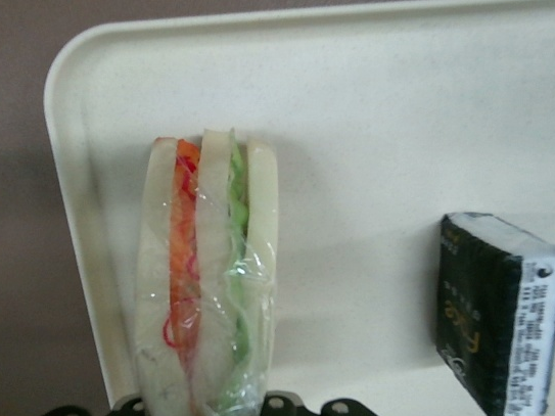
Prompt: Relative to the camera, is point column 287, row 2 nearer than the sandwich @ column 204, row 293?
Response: No.

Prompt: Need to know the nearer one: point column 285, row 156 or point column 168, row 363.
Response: Point column 168, row 363.

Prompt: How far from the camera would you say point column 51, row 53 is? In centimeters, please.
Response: ~16.7 centimeters.

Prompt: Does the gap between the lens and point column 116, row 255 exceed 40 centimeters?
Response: No.

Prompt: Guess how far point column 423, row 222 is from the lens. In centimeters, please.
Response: ~19.1 centimeters.

